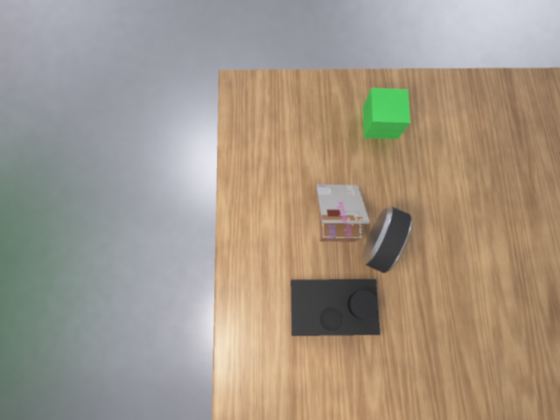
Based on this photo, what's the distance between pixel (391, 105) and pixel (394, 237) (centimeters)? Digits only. 20
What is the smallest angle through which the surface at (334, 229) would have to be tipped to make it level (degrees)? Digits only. 0
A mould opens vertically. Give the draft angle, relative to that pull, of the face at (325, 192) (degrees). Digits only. 50
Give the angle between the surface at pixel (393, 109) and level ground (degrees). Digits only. 0
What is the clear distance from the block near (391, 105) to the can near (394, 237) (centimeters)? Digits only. 12
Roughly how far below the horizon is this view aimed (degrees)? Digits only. 75
